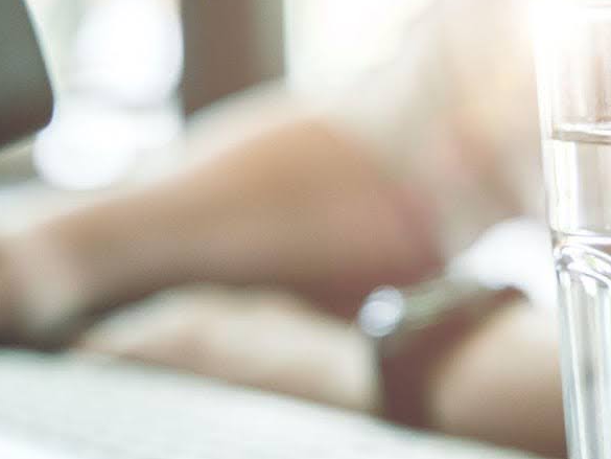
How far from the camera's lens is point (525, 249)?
1046 millimetres

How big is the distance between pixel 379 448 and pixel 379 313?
0.14m

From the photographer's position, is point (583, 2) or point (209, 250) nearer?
point (583, 2)

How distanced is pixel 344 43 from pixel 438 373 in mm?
1933

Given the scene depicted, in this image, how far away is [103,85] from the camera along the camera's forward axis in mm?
2370

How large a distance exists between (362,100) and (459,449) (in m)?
0.59

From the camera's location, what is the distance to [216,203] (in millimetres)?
1034

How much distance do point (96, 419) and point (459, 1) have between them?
0.65m

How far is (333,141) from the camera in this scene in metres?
1.12

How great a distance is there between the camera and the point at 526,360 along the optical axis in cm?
62

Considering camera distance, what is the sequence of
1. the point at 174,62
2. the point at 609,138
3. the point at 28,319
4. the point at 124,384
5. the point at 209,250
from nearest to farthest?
the point at 609,138, the point at 124,384, the point at 28,319, the point at 209,250, the point at 174,62

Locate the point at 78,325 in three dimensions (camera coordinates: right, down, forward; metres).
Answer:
(-0.13, 0.05, 0.90)

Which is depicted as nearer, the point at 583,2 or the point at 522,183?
the point at 583,2

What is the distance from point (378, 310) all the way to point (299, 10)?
1.71m

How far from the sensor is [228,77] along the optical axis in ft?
7.50

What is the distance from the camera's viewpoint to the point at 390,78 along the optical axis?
1.12 metres

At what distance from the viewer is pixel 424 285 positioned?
28.8 inches

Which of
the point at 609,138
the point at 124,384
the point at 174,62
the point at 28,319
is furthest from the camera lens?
the point at 174,62

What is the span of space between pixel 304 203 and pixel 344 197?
0.11ft

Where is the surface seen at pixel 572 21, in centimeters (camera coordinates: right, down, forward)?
(6, -4, 33)

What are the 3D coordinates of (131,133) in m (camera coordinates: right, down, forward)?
(-0.26, -0.14, 2.37)

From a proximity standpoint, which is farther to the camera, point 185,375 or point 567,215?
point 185,375

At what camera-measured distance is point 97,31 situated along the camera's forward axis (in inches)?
93.2
